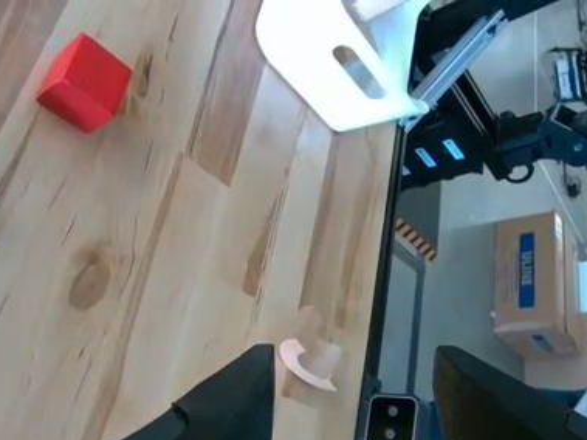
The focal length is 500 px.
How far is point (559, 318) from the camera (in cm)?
300.3
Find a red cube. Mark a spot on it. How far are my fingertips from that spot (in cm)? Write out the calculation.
Where the fingertips would meet: pixel (364, 371), depth ≈ 11.0 cm
Red cube: pixel (82, 92), depth ≈ 24.0 cm
Ahead = object depth - fingertip depth = 24.0 - 11.0 = 13.0 cm
Right of the fingertips ≈ -12.3 cm
Down from the fingertips ≈ -11.1 cm
Total distance = √(ahead² + right² + down²) = √(13.0² + (-12.3)² + (-11.1)²) = 21.1 cm
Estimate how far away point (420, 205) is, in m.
2.607
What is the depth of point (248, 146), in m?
0.365
